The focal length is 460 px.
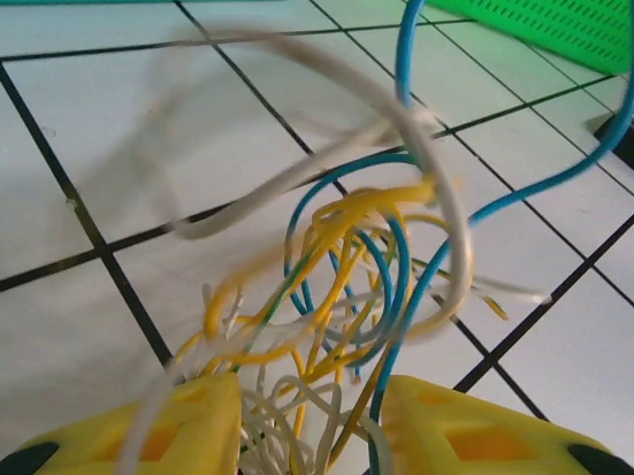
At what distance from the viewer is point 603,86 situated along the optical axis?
0.404 meters

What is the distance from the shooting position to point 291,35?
264mm

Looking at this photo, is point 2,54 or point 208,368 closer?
point 208,368

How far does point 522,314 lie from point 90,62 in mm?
212

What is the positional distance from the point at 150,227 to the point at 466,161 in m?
0.172

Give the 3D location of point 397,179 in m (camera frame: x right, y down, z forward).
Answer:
(0.038, -0.027, 0.217)

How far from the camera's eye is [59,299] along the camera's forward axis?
127mm

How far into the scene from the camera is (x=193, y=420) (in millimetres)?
71

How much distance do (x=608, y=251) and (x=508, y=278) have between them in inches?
3.25

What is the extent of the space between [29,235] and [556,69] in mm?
412

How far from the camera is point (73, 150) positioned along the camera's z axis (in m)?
0.160

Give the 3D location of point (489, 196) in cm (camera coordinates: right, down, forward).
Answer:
(8.9, -2.1, 23.6)

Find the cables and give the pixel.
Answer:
(351,286)

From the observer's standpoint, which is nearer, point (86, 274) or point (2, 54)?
point (86, 274)

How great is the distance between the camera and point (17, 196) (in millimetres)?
142

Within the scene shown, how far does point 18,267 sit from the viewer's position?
0.128 metres

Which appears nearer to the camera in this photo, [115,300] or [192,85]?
[115,300]

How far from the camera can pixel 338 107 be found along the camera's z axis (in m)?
0.235
